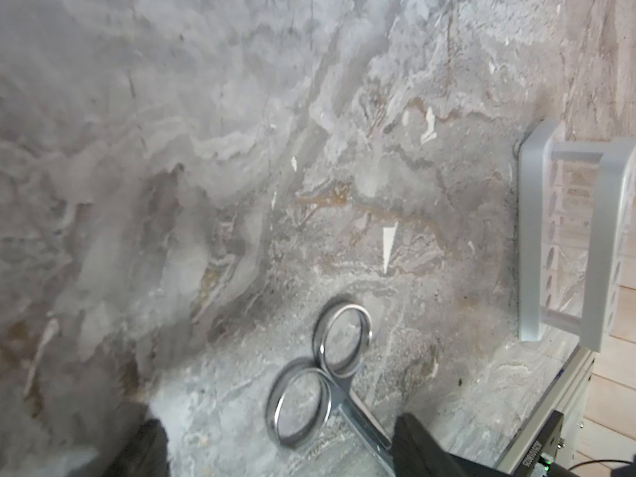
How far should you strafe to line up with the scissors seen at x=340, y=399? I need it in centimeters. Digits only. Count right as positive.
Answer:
2.6
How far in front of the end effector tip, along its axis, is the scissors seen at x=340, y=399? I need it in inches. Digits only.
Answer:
1.7
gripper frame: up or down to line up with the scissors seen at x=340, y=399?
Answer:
down
